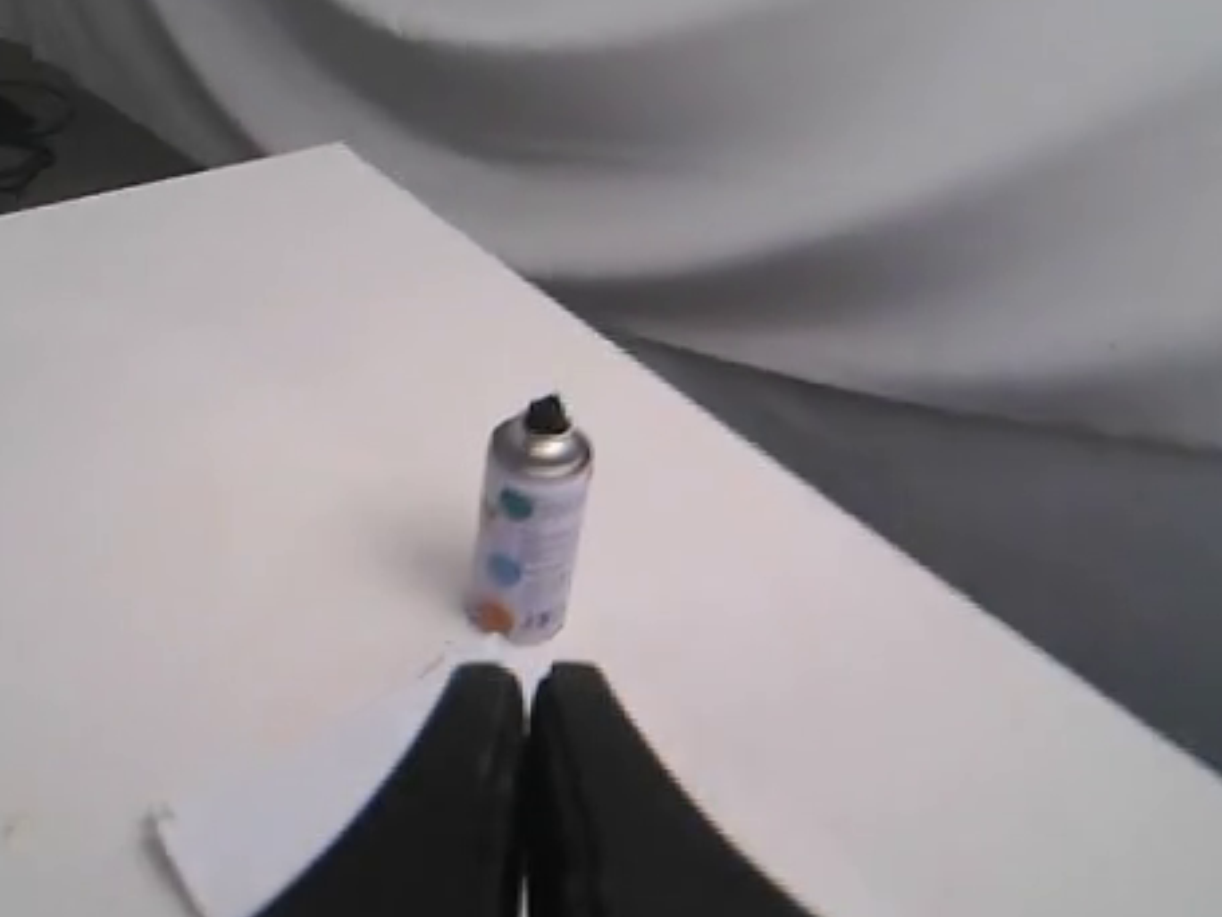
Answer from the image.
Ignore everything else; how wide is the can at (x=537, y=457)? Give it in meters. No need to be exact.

Approximately 0.05 meters.

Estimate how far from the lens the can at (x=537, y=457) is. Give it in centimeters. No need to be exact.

I'd estimate 70 centimeters.

